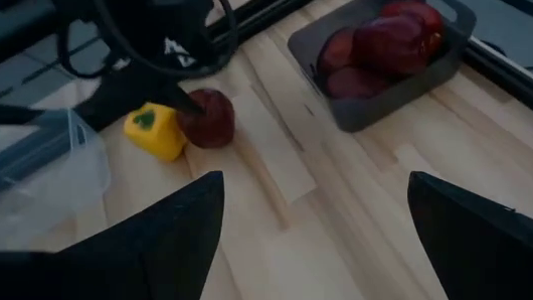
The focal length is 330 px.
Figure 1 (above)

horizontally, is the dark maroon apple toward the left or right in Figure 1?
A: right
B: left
A
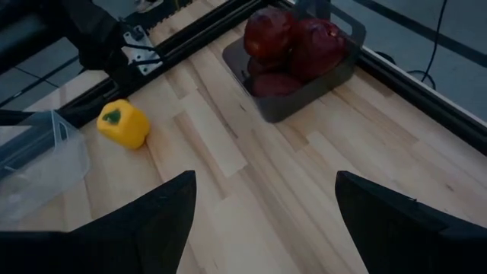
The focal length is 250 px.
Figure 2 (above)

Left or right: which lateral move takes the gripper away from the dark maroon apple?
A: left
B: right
A
